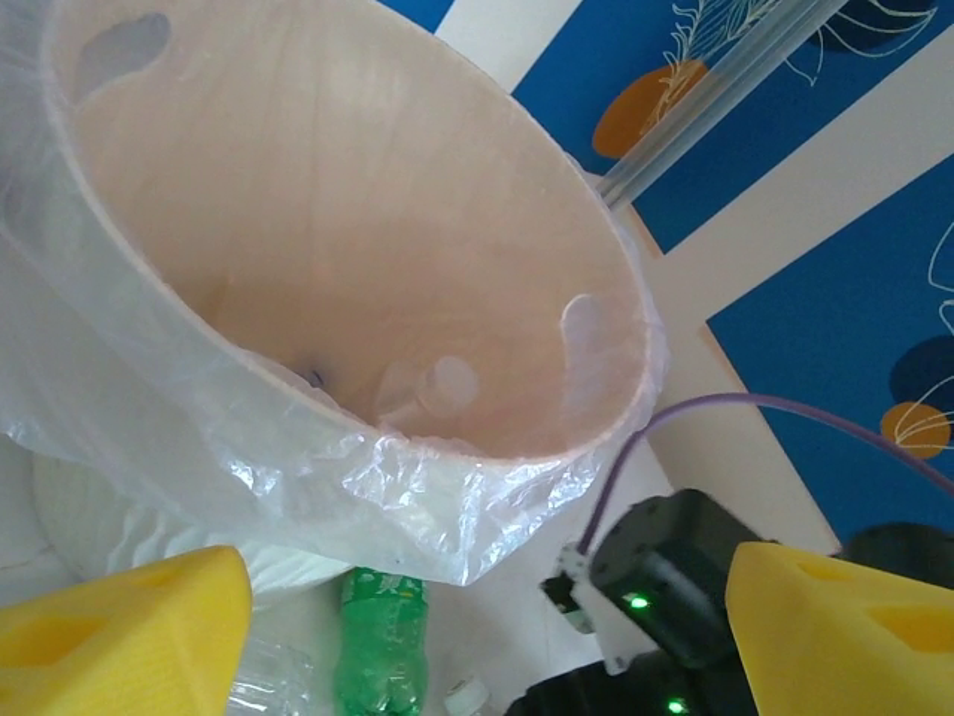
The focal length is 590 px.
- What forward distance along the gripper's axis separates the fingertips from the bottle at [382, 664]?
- Approx. 0.180 m.
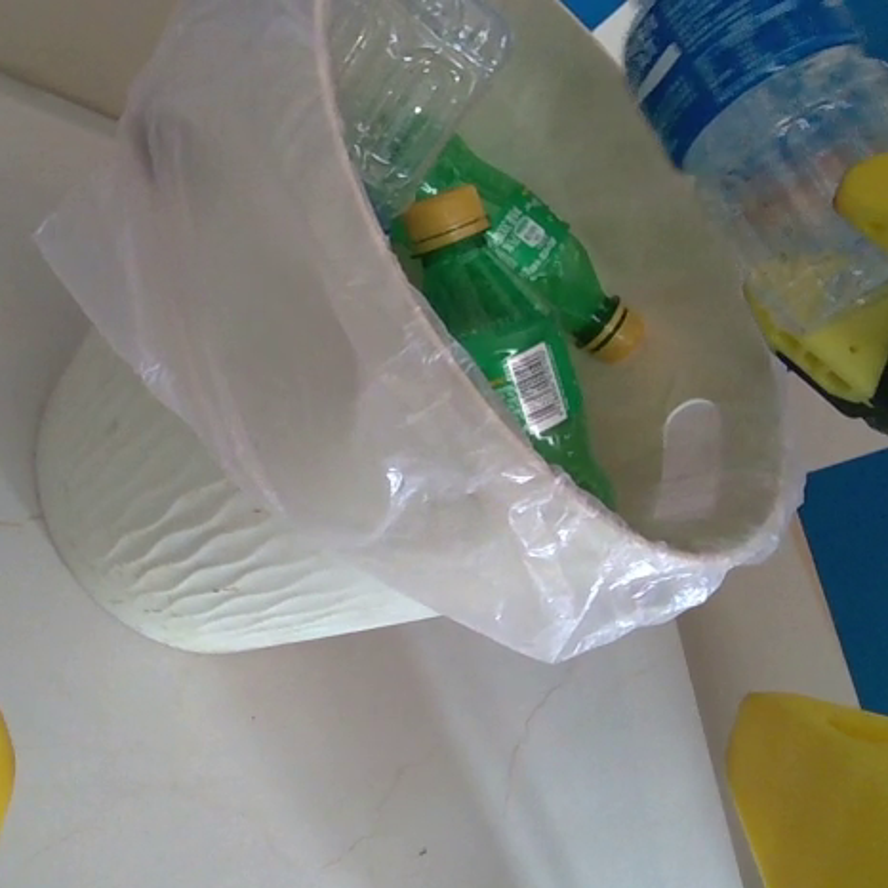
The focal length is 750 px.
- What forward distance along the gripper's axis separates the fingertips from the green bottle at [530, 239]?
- Approx. 0.293 m.
